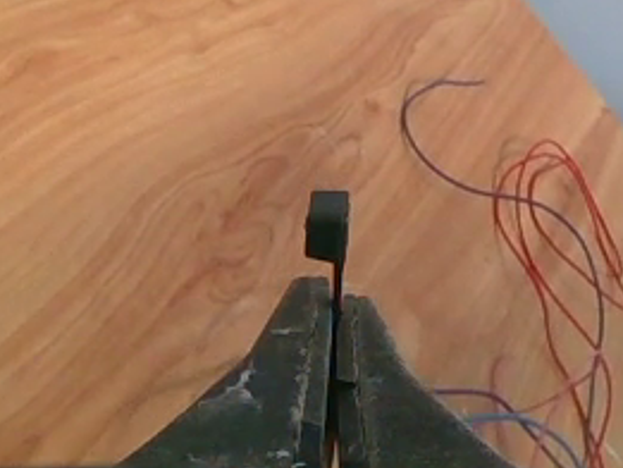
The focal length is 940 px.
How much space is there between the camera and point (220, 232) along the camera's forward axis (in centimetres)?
31.9

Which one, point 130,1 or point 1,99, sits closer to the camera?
point 1,99

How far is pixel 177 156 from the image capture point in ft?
1.06

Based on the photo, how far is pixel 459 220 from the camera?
1.417 feet

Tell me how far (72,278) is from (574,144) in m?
0.39

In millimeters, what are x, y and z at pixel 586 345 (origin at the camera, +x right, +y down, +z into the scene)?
(135, 54, 457)

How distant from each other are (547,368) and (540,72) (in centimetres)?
24.1

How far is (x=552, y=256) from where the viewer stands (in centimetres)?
47.9

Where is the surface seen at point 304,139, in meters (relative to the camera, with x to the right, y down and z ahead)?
(-0.003, -0.039, 0.380)

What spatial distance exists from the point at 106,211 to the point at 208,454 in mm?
214

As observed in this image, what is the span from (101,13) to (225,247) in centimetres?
9.6

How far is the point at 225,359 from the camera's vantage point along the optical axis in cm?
29.4

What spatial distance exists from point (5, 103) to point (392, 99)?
0.21 m

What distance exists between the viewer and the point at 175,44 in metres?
0.35

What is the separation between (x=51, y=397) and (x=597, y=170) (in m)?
0.42

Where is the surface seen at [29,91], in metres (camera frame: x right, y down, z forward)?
(-0.088, -0.044, 0.291)

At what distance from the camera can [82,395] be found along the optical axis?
0.25 meters

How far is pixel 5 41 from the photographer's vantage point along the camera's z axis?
11.58 inches

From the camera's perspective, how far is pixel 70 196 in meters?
0.28
